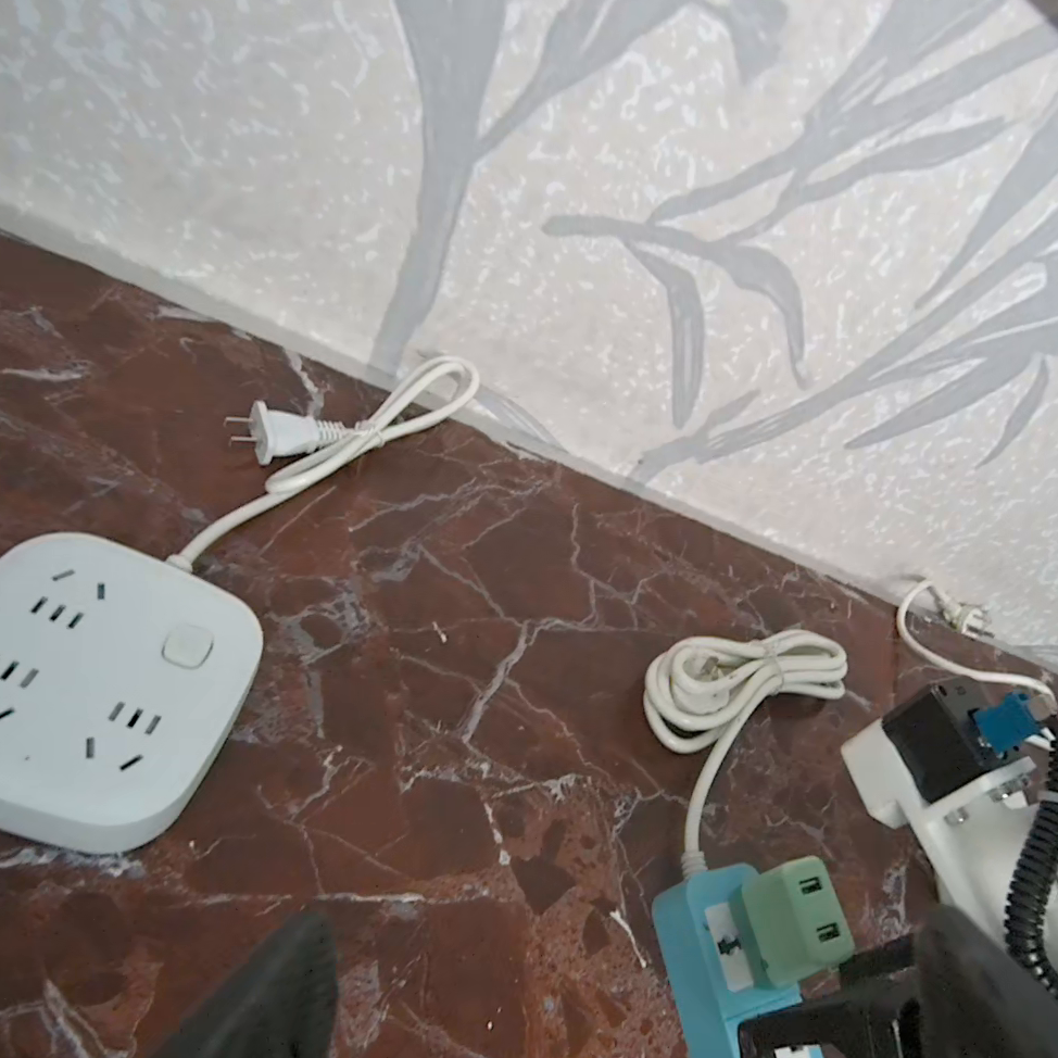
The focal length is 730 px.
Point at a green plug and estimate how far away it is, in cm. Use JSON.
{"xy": [786, 906], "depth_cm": 32.0}
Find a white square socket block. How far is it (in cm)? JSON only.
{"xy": [55, 712], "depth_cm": 25.6}
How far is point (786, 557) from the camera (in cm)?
60.5
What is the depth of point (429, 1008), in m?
0.289
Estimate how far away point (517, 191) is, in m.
0.432
